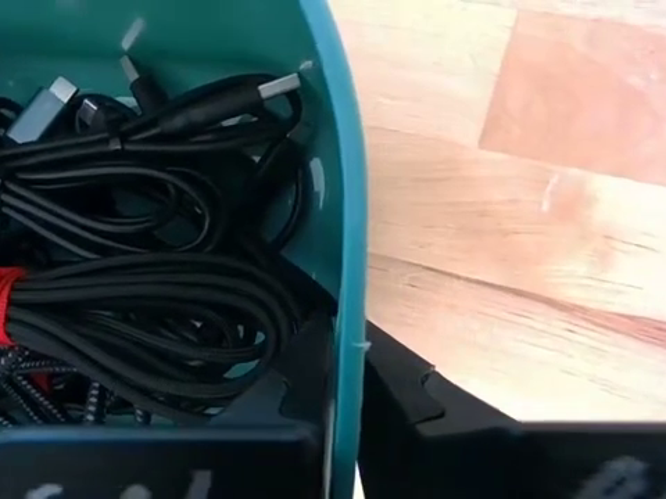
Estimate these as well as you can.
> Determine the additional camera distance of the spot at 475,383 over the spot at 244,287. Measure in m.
0.058 m.
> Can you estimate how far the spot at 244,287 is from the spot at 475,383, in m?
0.107 m.
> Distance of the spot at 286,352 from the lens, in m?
0.080 m.
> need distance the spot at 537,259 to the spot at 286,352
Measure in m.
0.121 m.
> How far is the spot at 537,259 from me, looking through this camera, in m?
0.168 m.
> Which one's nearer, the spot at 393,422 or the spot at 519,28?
The spot at 393,422.
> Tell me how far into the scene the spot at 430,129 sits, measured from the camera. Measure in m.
0.166 m.
